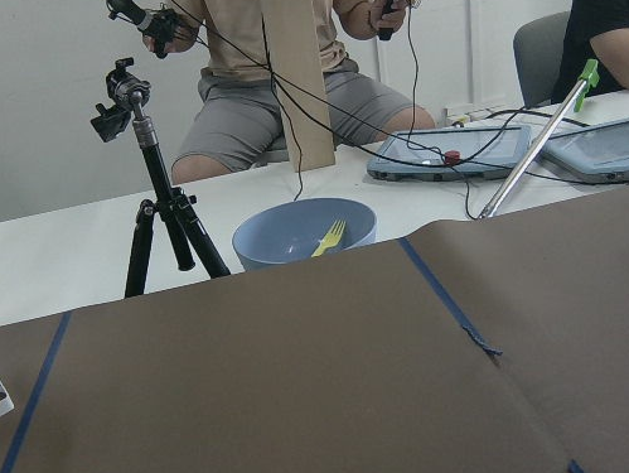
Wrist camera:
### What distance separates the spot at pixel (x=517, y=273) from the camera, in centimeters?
59.8 cm

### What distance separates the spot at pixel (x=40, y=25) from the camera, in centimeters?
220.5 cm

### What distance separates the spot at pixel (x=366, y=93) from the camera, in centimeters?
151.1 cm

